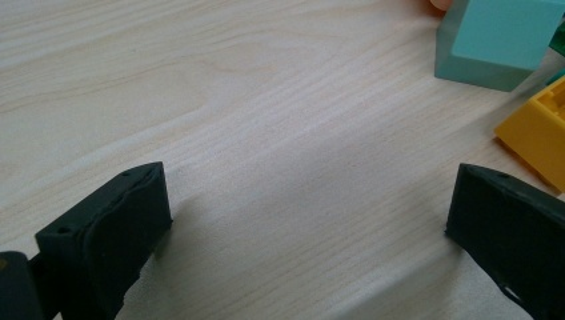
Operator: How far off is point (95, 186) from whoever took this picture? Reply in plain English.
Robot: Point (95, 186) has a depth from the camera of 10.3 centimetres.
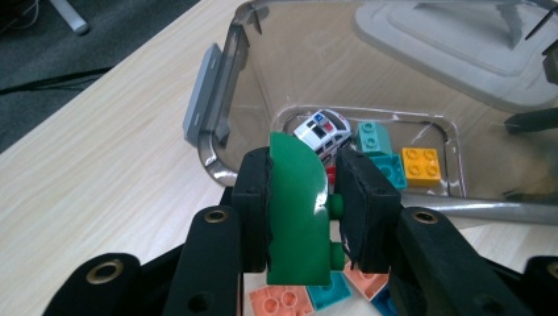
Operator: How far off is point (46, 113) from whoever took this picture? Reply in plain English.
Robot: Point (46, 113) has a depth from the camera of 119.2 centimetres.
